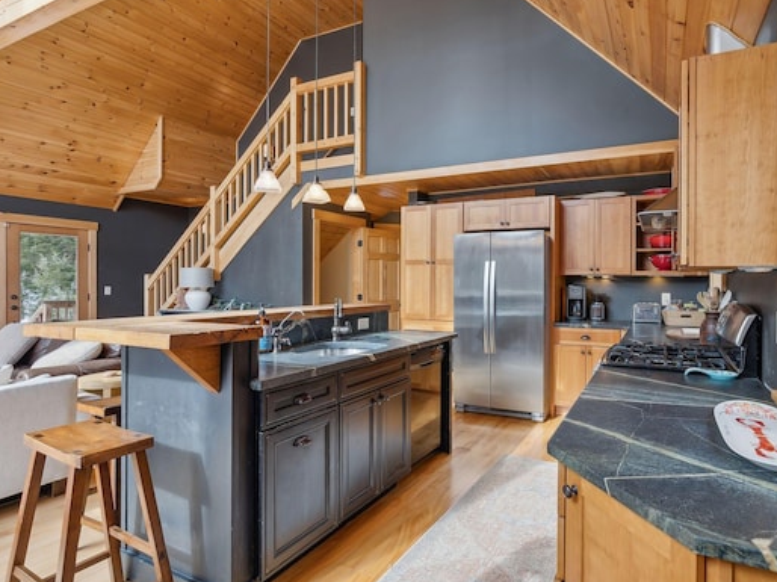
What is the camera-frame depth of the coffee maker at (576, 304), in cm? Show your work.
Opposite edges: (576, 283), (577, 321)
Real span across the view ≈ 39.1 cm
Apparent span = √((577 - 576)² + (321 - 283)²) = 38 px
Focal length ≈ 470 px
Distance = focal length · real span / apparent span = 470 · 39.1 / 38 = 483.6 cm
